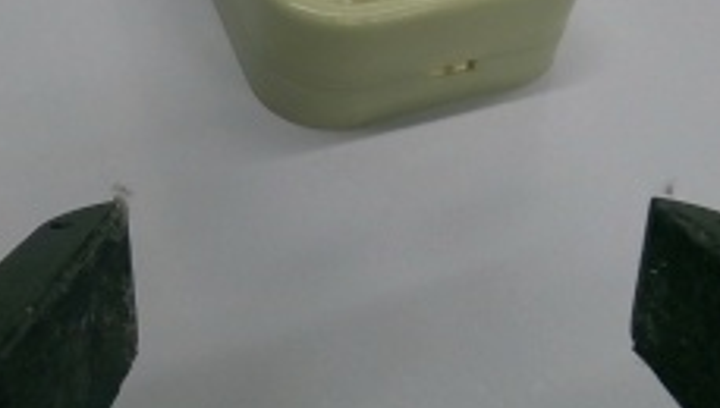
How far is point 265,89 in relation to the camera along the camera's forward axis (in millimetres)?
160

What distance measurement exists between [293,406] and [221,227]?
41mm

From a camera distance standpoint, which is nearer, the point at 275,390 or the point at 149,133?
the point at 275,390

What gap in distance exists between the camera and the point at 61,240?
8.2 centimetres

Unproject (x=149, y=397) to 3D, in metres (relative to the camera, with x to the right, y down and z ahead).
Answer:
(-0.039, 0.035, 0.122)

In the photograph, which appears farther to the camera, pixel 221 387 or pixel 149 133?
pixel 149 133

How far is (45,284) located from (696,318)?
0.253 ft

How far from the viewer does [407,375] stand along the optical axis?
13.2 cm

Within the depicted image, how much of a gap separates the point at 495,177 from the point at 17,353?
119 millimetres

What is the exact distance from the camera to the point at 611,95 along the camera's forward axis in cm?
18.2

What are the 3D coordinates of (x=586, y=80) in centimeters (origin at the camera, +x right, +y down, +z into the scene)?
(5.9, -3.3, 18.4)

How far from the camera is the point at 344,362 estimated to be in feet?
0.432

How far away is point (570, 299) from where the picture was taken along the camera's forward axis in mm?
147

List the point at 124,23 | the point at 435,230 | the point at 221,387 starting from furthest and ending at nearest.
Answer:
the point at 124,23 > the point at 435,230 > the point at 221,387

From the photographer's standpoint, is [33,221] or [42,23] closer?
[33,221]

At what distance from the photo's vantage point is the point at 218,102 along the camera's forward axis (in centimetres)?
16.2

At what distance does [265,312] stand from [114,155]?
0.167ft

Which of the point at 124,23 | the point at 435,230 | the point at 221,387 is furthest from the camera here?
the point at 124,23

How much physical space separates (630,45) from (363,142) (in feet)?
0.284

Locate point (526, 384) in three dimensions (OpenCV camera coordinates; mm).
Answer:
(32, 35, 135)

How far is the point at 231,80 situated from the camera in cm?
16.7

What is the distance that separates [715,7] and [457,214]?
117 mm

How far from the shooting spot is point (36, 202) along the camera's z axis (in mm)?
140
